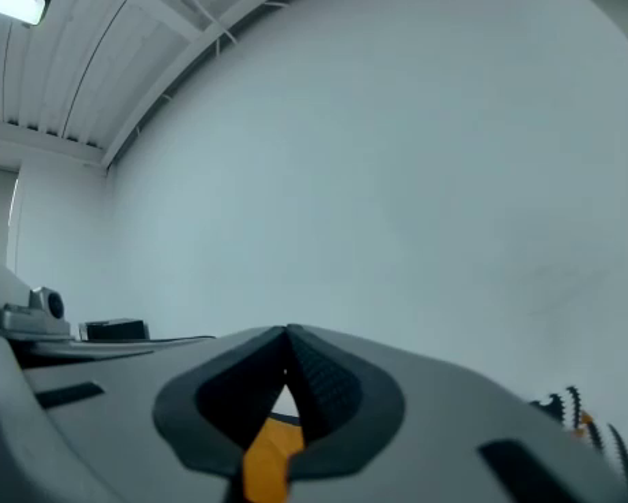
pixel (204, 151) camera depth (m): 0.878
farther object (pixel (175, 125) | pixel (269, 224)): pixel (175, 125)
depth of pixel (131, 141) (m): 1.270
